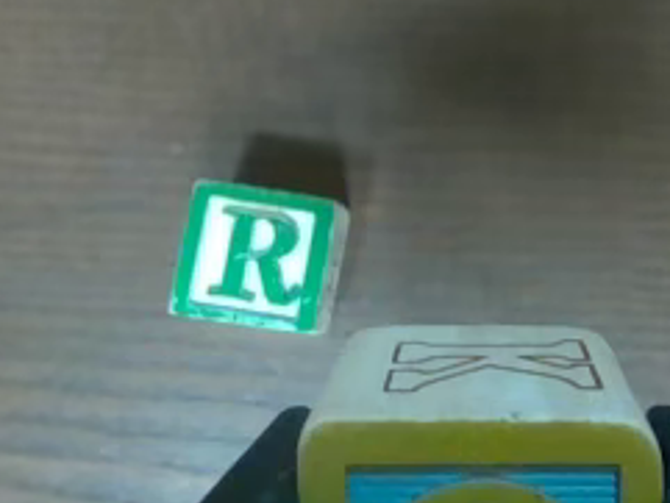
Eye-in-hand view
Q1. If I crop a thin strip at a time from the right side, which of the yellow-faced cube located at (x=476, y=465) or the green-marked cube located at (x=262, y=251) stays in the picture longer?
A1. the green-marked cube

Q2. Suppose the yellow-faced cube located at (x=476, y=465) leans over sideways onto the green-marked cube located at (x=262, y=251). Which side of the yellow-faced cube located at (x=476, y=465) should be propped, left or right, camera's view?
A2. left

